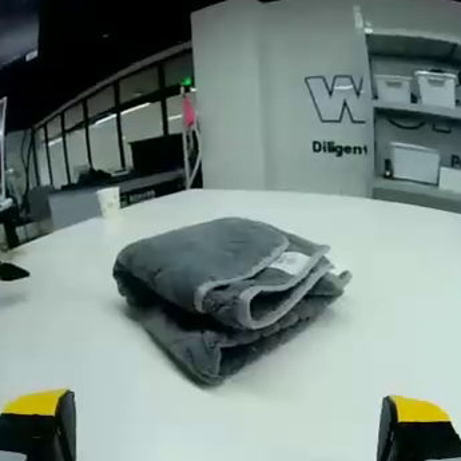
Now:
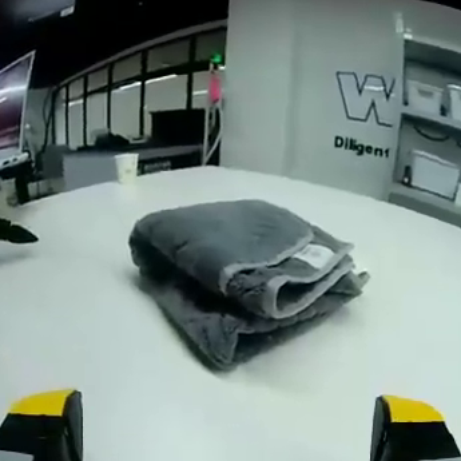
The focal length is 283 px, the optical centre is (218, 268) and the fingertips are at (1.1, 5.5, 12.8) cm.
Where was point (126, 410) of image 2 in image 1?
[122, 431]
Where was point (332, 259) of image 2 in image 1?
[307, 264]
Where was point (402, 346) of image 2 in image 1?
[392, 339]
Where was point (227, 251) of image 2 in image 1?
[200, 271]
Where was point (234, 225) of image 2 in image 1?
[207, 244]
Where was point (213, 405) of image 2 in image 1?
[203, 420]
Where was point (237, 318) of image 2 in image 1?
[217, 333]
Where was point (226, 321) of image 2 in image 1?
[207, 337]
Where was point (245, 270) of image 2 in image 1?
[219, 287]
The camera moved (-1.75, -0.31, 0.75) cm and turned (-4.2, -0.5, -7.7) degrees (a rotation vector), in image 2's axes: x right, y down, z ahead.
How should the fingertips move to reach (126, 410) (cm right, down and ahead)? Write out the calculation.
In image 1: (122, 431)
Lens distortion: too large to triangulate
Depth by eye ≈ 15.7 cm
Right of the camera ≈ -5.9 cm
Down from the camera ≈ 9.1 cm
From the fingertips = (right, down, depth) - fingertips = (-5.9, 9.1, 15.7) - (1.1, 5.5, 12.8) = (-7.0, 3.6, 2.9) cm
Would the fingertips close on that exact spot? no
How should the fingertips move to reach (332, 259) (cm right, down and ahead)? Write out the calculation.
In image 1: (307, 264)
Lens distortion: too large to triangulate
Depth by eye ≈ 23.3 cm
Right of the camera ≈ 9.9 cm
Down from the camera ≈ -0.8 cm
From the fingertips = (right, down, depth) - fingertips = (9.9, -0.8, 23.3) - (1.1, 5.5, 12.8) = (8.8, -6.3, 10.5) cm
Would the fingertips close on that exact spot? no
